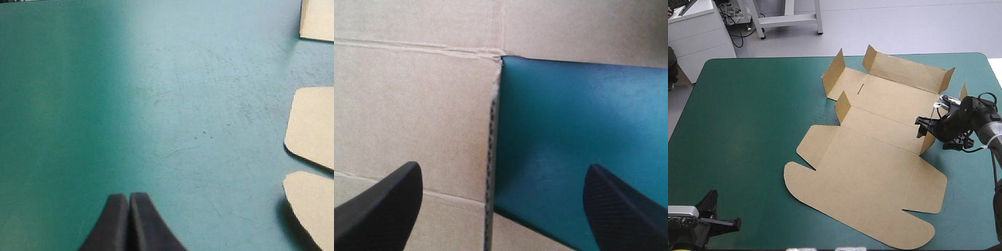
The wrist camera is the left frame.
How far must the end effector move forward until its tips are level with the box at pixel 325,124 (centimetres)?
about 25.8 cm
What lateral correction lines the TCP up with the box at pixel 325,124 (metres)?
0.213 m to the right
